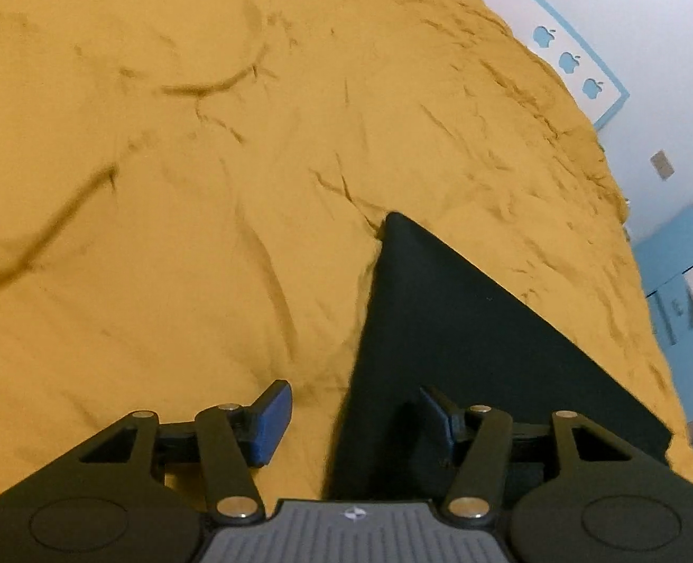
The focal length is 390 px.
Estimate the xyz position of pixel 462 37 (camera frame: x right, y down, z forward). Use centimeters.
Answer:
(37.7, -81.0, 108.0)

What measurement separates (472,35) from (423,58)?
0.621 meters

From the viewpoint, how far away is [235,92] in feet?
0.921

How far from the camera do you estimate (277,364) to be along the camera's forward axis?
15.1 centimetres

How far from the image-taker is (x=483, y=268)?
34.1cm

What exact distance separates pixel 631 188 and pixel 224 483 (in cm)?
244.2

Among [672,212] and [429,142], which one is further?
[672,212]

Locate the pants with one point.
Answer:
(458,326)

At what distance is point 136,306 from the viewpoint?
125 mm

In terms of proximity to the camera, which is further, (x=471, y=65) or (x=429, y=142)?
(x=471, y=65)

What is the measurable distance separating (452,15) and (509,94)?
357 millimetres

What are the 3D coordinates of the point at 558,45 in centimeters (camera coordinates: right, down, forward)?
(100.3, -114.3, 143.3)

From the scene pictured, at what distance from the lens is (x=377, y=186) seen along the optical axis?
1.012 ft

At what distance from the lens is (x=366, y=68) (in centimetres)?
46.5

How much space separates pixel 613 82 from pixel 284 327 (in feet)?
6.960

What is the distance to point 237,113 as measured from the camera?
261 mm

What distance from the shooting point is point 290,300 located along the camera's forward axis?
7.00 inches

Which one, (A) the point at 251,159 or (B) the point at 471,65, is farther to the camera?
(B) the point at 471,65
